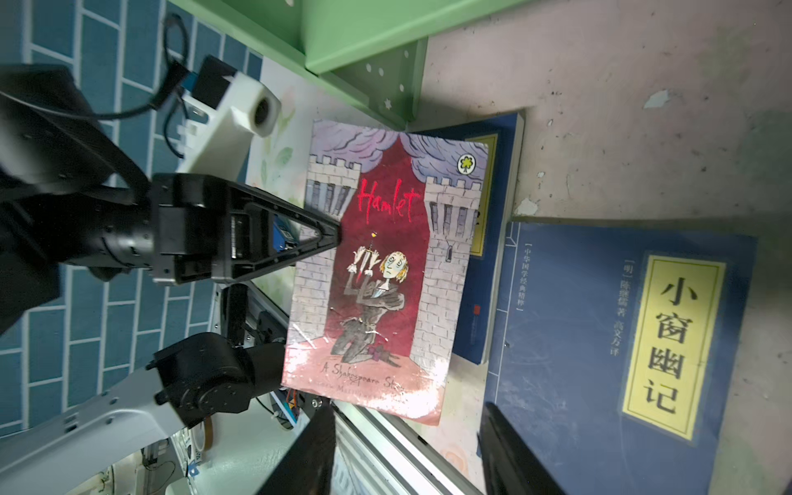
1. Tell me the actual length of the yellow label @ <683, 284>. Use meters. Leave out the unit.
0.09
